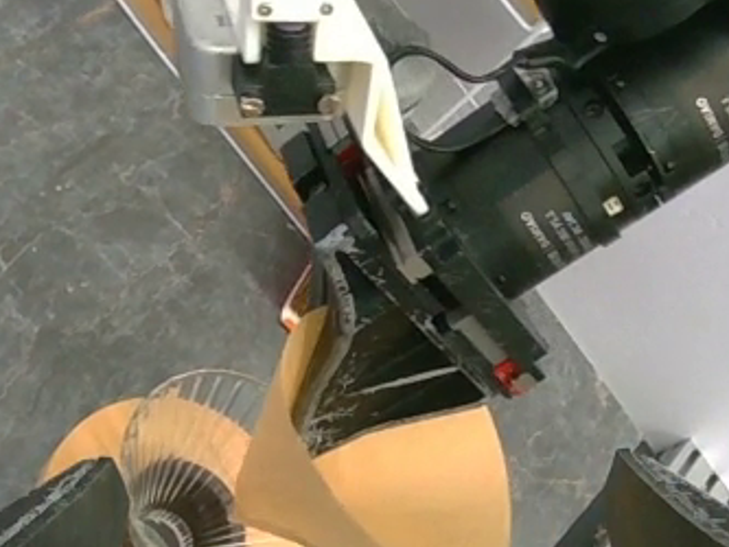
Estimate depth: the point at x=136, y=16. About 0.769 m
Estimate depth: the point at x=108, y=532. About 0.136 m
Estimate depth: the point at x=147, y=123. About 0.715 m
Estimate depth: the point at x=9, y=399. About 0.532 m
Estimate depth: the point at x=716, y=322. About 0.863 m
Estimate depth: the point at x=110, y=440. About 0.390 m
